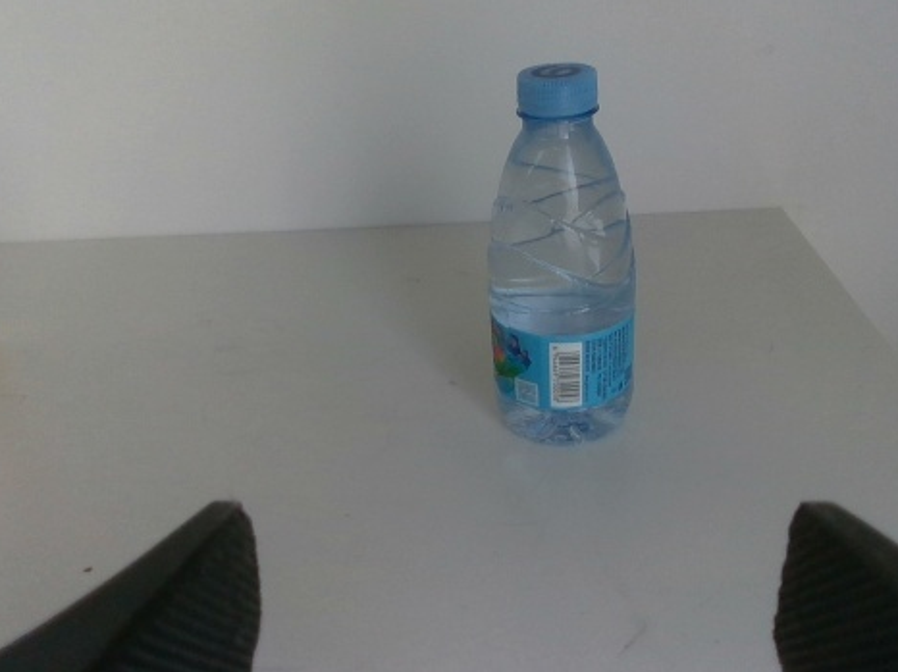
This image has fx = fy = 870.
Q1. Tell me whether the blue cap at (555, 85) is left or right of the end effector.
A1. right

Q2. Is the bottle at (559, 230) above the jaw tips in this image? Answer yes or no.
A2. yes

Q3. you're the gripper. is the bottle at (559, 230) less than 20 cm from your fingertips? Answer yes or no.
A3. no

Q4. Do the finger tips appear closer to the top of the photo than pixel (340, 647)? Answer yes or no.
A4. yes

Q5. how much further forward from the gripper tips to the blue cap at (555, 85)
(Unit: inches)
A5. 9.2

